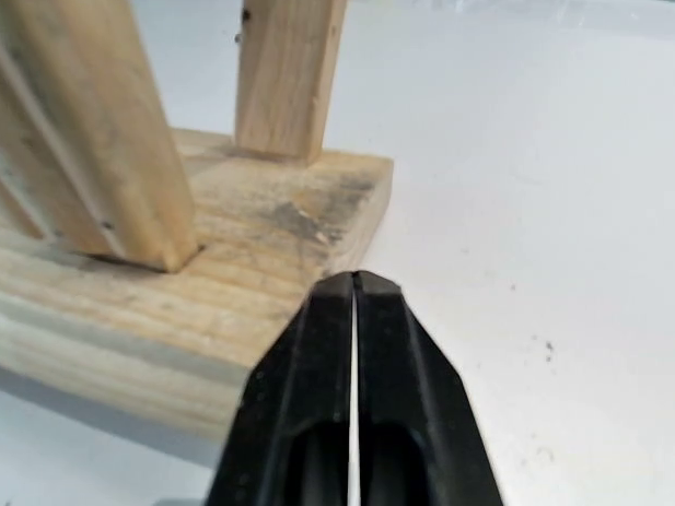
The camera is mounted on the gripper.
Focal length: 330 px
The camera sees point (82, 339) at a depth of 10.0 centimeters.
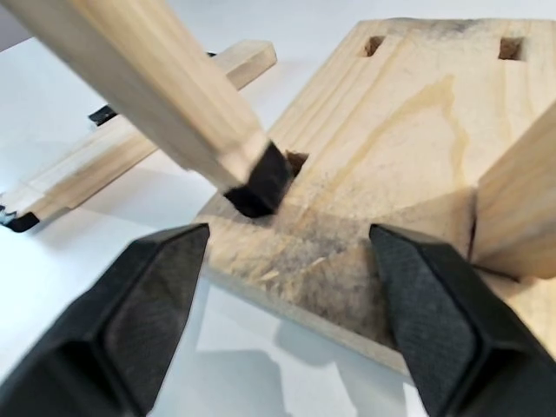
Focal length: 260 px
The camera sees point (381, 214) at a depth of 10.3 centimeters.
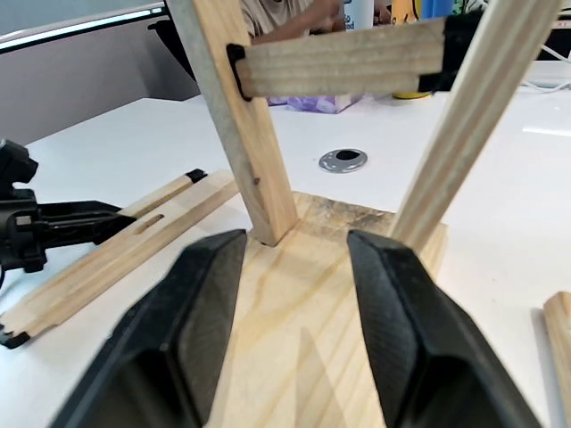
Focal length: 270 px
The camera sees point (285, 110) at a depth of 53.3 centimeters.
